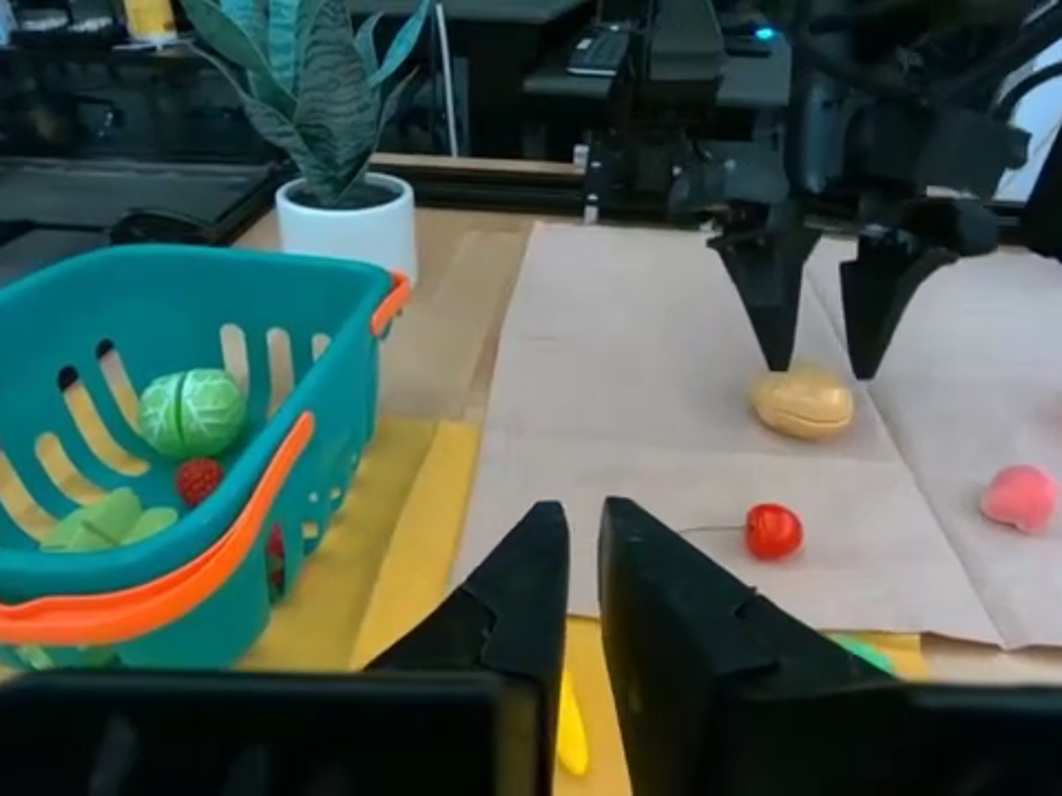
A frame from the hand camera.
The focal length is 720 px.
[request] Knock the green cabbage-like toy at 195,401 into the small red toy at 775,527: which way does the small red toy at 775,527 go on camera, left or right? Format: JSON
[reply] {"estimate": "right"}
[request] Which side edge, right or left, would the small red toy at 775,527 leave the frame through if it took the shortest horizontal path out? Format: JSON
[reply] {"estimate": "right"}
